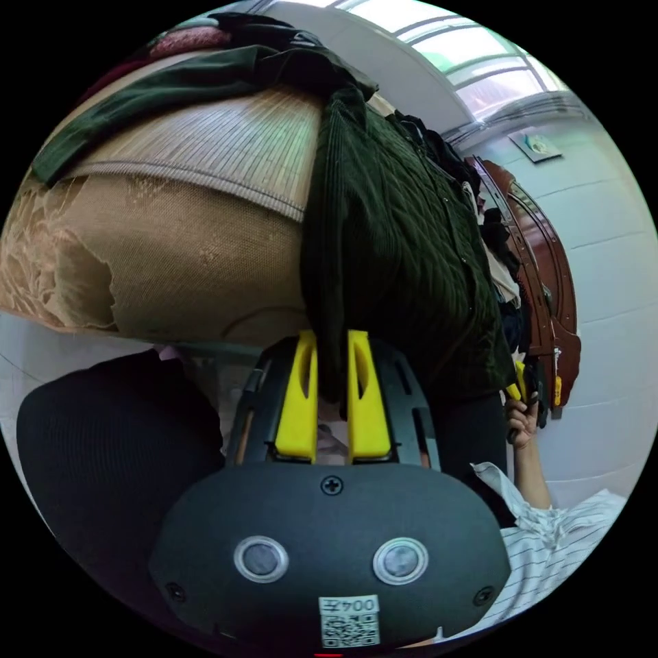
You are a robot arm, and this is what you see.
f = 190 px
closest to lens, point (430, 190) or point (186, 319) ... point (186, 319)
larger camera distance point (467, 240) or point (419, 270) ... point (467, 240)
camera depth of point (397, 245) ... 0.176 m
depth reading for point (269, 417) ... 0.070 m
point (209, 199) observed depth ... 0.098 m
